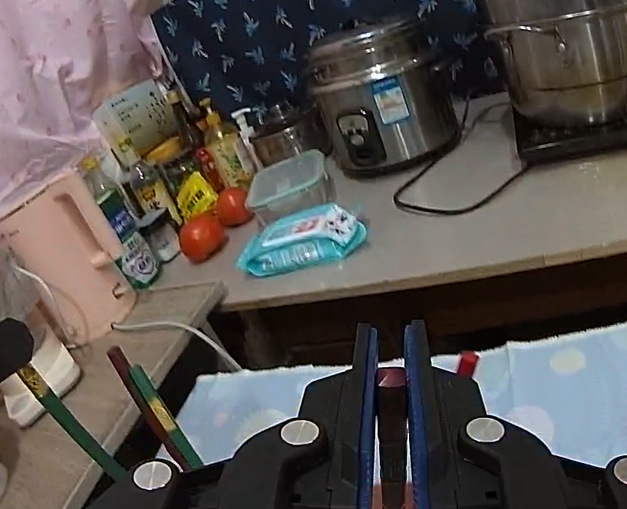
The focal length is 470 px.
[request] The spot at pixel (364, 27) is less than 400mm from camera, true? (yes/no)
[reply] No.
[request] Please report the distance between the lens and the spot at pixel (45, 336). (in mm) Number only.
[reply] 640
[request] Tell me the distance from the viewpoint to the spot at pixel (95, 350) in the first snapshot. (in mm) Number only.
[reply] 668
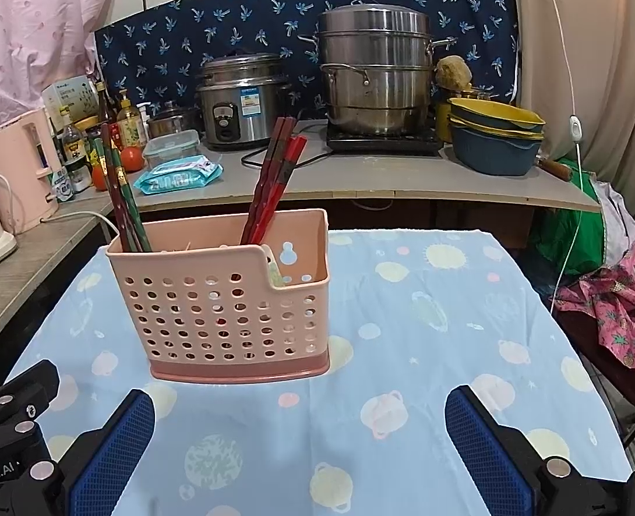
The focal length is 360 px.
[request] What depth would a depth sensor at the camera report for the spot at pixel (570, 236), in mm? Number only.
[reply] 767
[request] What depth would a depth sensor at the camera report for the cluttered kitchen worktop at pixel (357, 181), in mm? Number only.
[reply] 698
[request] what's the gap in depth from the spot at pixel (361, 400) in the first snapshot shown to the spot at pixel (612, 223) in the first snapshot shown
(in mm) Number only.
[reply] 381
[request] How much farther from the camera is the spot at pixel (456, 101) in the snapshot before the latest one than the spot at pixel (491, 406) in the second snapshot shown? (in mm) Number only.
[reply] 741
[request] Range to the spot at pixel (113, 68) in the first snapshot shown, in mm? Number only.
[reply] 1048
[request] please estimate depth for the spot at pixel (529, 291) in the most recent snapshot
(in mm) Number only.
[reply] 433
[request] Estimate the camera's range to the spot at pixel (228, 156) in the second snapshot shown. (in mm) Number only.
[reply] 899
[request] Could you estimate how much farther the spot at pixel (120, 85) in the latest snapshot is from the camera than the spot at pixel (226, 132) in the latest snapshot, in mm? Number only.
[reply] 196
